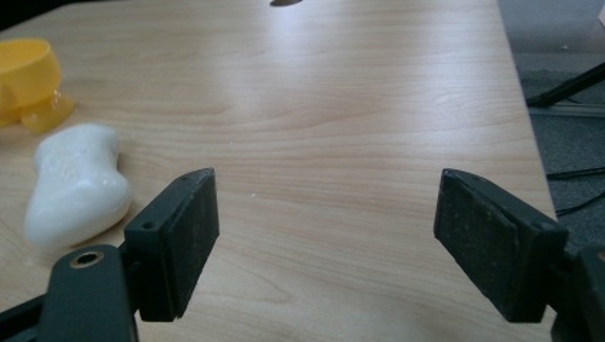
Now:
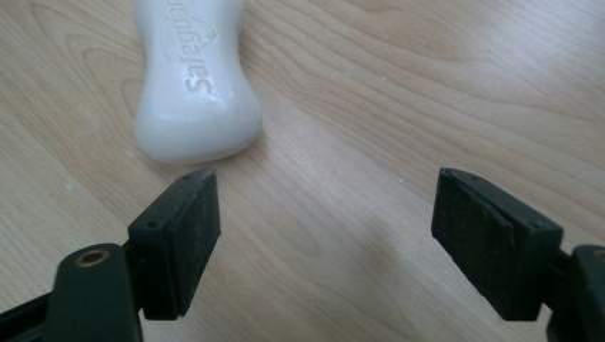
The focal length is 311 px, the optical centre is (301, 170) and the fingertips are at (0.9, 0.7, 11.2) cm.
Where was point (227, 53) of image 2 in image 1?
[97, 158]
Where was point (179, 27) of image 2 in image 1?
[59, 154]
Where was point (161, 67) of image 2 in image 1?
[44, 178]
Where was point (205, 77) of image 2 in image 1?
[76, 172]
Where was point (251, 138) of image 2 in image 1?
[121, 203]
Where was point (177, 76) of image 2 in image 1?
[55, 178]
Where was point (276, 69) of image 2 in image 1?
[150, 167]
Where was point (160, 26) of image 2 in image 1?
[46, 158]
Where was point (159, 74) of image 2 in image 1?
[41, 184]
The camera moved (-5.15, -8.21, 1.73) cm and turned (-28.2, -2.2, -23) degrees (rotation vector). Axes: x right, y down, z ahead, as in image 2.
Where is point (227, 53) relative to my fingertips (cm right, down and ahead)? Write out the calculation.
Same point in image 1: (97, 158)
Lens distortion: small
Without the rotation = (97, 158) rotated by (28.2, 2.2, 23) degrees = (128, -107)
Disparity in y = -107 − 53 = -160 px
Pixels from centre = -107 − 170 = -277 px
Depth = (focal length × move down − pixels from centre × move ahead) / disparity = (311 × (-8.21) − (-277) × 1.73) / (-160) = (-2553.31 − (-479.21)) / (-160) = -2074.1 / (-160) = 13.0 cm
Right of the camera = (x − centre x) × depth / focal length = (227 − 301) × 13.0 / 311 = -3.1 cm
Down from the camera = (y − centre y) × depth / focal length = (53 − 170) × 13.0 / 311 = -4.9 cm
Offset = (right, down, depth) − fingertips = (-3.1, -4.9, 13.0) − (0.9, 0.7, 11.2) = (-4.0, -5.6, 1.8) cm
Between the fingers? no
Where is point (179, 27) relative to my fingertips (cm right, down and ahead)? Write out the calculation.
Same point in image 1: (59, 154)
Lens distortion: small
Without the rotation = (59, 154) rotated by (28.2, 2.2, 23) degrees = (84, -134)
Disparity in y = -134 − 27 = -161 px
Pixels from centre = -134 − 170 = -304 px
Depth = (focal length × move down − pixels from centre × move ahead) / disparity = (311 × (-8.21) − (-304) × 1.73) / (-161) = (-2553.31 − (-525.92)) / (-161) = -2027.39 / (-161) = 12.6 cm
Right of the camera = (x − centre x) × depth / focal length = (179 − 301) × 12.6 / 311 = -4.9 cm
Down from the camera = (y − centre y) × depth / focal length = (27 − 170) × 12.6 / 311 = -5.8 cm
Offset = (right, down, depth) − fingertips = (-4.9, -5.8, 12.6) − (0.9, 0.7, 11.2) = (-5.8, -6.5, 1.4) cm
Between the fingers? no
